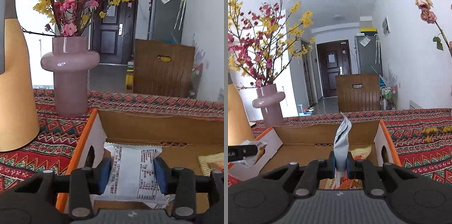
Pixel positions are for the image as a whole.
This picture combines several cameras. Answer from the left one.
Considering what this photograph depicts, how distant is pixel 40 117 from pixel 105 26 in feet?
14.526

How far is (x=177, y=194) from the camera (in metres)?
0.070

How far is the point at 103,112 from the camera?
0.331 metres

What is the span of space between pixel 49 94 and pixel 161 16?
2.675m

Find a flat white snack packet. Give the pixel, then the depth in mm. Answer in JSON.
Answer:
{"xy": [130, 184], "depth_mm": 122}

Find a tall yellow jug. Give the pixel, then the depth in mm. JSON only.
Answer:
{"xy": [0, 83], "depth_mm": 255}

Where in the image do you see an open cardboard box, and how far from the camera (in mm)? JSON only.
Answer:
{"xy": [171, 123], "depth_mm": 327}

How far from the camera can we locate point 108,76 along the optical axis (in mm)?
3591

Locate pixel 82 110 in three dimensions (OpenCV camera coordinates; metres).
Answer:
(-0.077, -0.003, 0.454)

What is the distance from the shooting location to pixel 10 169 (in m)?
0.266

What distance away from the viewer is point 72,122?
1.374 ft

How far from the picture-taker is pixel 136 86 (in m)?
1.148

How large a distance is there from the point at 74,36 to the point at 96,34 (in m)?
4.384

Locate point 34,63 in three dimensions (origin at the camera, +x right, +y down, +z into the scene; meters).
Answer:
(-1.298, -0.796, 2.637)

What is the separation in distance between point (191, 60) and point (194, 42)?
1.359m

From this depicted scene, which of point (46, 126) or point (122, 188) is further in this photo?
point (46, 126)

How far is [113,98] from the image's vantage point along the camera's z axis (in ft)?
1.870

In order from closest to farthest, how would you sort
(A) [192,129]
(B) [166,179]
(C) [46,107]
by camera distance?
(B) [166,179]
(A) [192,129]
(C) [46,107]

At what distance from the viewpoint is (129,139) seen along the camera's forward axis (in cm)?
35.2

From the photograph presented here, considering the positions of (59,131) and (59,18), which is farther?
(59,131)
